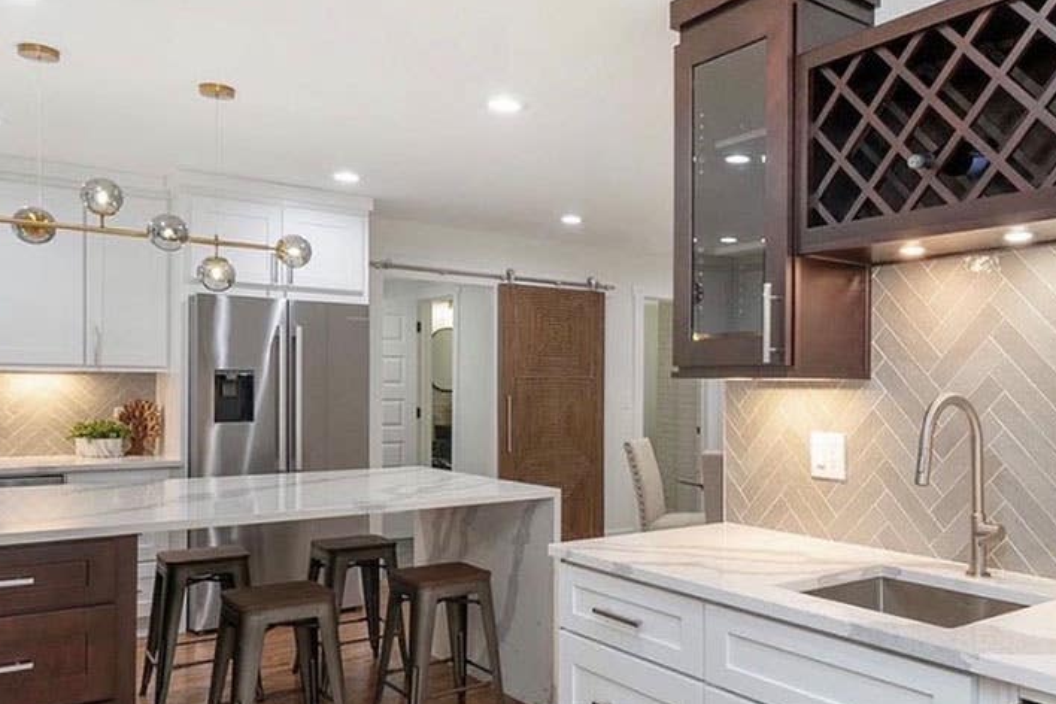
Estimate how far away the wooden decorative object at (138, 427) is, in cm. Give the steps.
Endpoints: (138, 398), (138, 456)
Physical size: about 31.6 cm
Apparent size = 456 - 398 = 58 px
Focal length: about 890 px
Distance = focal length * physical size / apparent size = 890 * 31.6 / 58 = 484.9 cm
